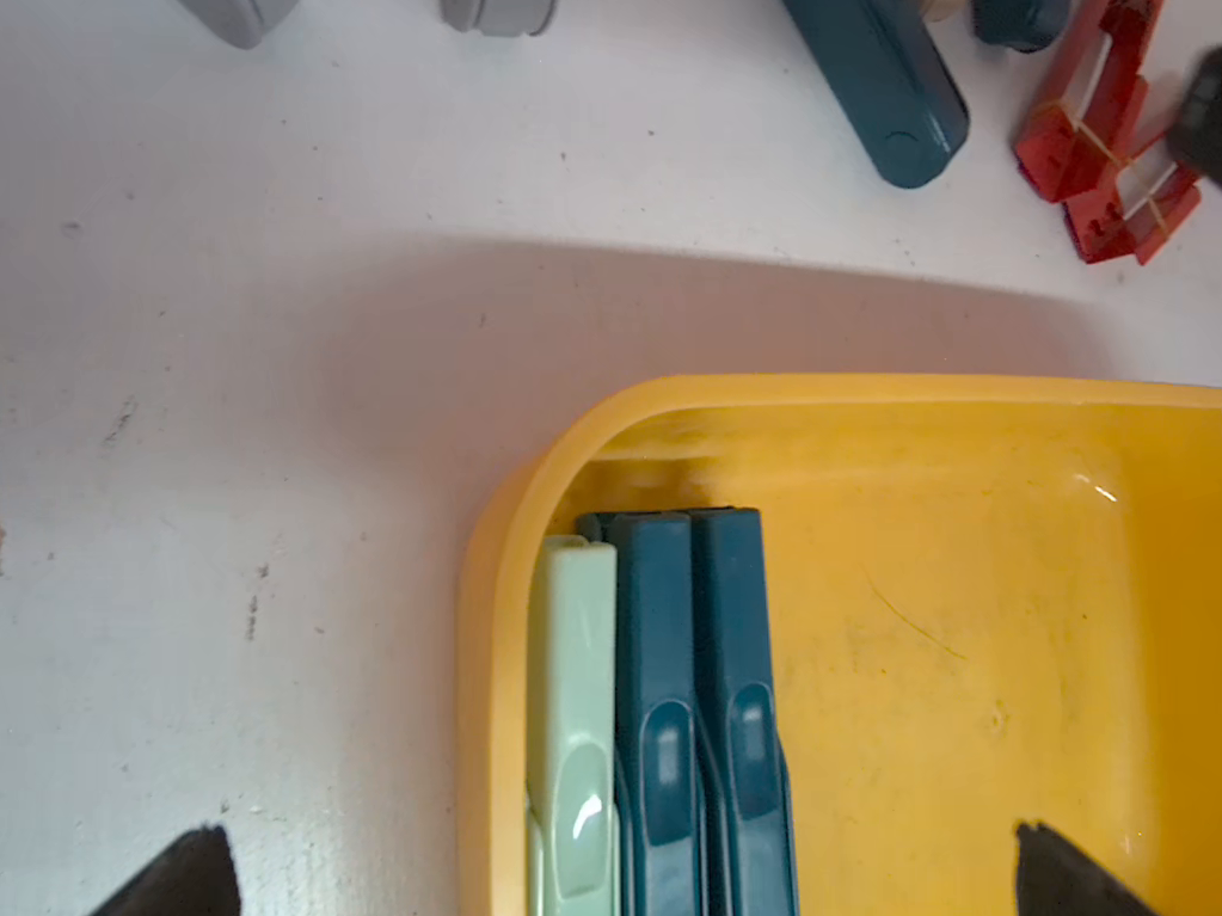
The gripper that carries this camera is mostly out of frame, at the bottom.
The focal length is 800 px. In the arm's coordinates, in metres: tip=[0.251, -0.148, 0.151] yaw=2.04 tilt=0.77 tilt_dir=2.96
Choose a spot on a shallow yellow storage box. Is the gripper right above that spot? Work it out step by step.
Shallow yellow storage box: at (1035, 594)
Where the gripper would land: (350, 685)
Offset right in the picture ≈ 0.285 m
Offset up in the picture ≈ 0.010 m
Picture right, in the arm's axes = (cos(yaw), sin(yaw)) = (cos(2.04), sin(2.04)) = (-0.452, 0.892)
Picture up, in the arm's axes = (-sin(yaw), cos(yaw)) = (-0.892, -0.452)
Move = offset right · picture right + offset up · picture up = 0.285 · (-0.452, 0.892) + 0.010 · (-0.892, -0.452) = (-0.138, 0.250) m
Goal = tip + move = (0.251, -0.148) + (-0.138, 0.250) = (0.113, 0.102) m
Distance to move = √((-0.138)² + 0.250²) = 0.286 m
Lined up (within 0.02 m)? 0.286 ≥ 0.02, so no
